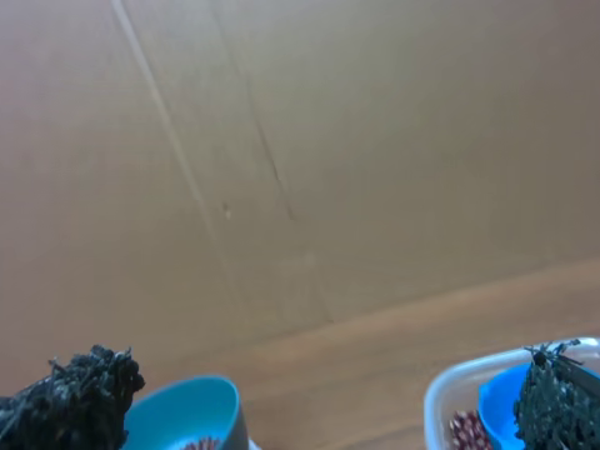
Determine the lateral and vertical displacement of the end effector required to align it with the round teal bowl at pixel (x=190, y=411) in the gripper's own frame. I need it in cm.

14.4 cm left, 27.3 cm down

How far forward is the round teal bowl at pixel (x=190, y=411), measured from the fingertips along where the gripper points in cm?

approx. 22.0 cm

